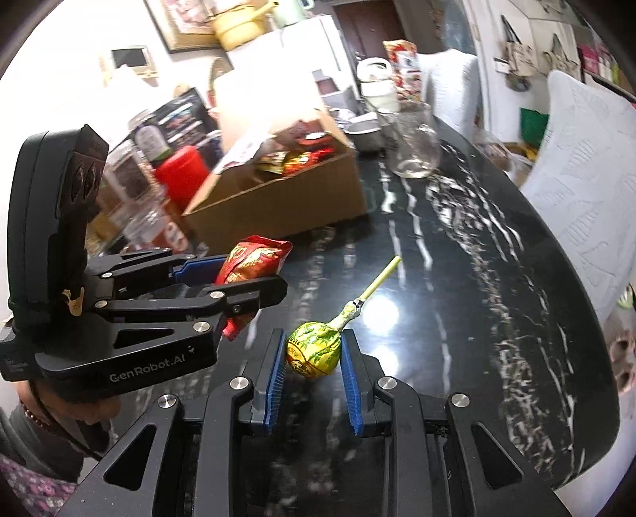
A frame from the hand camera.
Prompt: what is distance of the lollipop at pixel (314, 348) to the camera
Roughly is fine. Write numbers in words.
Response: one hundred eight millimetres

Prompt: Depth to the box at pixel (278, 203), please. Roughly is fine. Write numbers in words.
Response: two hundred eighty-eight millimetres

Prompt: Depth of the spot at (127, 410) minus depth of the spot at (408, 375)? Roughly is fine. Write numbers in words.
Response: forty-seven millimetres

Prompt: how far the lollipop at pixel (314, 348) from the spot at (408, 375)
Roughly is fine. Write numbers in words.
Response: one hundred three millimetres

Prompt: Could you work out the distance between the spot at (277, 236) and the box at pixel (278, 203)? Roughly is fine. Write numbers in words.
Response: fifty-four millimetres

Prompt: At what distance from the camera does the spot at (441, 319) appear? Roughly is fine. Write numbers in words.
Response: one hundred eighty-six millimetres

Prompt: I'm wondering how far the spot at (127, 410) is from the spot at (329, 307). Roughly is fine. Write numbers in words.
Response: three hundred one millimetres

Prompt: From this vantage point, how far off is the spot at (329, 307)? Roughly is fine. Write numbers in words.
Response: two hundred thirty-three millimetres

